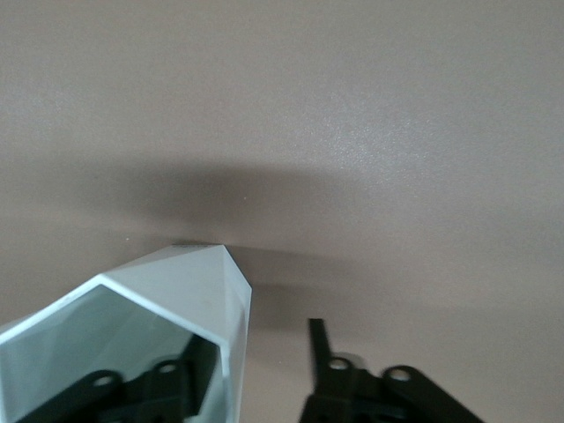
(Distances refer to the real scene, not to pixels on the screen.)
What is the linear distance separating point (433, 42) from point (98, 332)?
0.214 m

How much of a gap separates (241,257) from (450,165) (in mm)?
129

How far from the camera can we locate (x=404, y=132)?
186 millimetres

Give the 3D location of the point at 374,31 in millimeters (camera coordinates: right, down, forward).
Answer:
(48, -96, 180)

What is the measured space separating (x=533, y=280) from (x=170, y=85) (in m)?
0.234

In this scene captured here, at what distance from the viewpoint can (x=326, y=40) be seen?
18.1 centimetres

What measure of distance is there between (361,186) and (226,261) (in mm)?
85

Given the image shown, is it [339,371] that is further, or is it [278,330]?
[278,330]

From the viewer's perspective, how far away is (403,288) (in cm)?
19.9

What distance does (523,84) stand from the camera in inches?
7.09

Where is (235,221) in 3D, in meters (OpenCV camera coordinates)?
(-0.028, 0.005, 0.198)

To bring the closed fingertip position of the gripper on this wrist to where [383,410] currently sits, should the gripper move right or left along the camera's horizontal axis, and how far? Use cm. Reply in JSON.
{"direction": "right", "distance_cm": 4.1}

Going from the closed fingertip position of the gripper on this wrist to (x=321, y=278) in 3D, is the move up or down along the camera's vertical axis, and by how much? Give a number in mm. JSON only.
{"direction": "up", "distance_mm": 21}

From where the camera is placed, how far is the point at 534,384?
0.204 meters

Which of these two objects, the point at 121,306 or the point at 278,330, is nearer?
the point at 121,306

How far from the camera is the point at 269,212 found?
19.6 centimetres

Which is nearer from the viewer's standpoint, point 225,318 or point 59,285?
point 225,318

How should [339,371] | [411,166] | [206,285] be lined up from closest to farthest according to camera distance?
[339,371], [206,285], [411,166]

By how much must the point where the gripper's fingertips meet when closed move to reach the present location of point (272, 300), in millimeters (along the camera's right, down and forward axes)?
(4, -8, 40)

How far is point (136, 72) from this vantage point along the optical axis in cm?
18.8

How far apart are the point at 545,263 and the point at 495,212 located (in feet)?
0.140

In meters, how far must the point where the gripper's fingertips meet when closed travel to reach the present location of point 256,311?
0.042

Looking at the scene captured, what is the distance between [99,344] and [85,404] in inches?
1.92

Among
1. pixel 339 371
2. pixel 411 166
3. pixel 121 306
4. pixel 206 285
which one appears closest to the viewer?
pixel 339 371

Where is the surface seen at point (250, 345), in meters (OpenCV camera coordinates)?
(-0.021, 0.081, 0.208)

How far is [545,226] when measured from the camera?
0.624ft

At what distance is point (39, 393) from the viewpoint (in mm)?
113
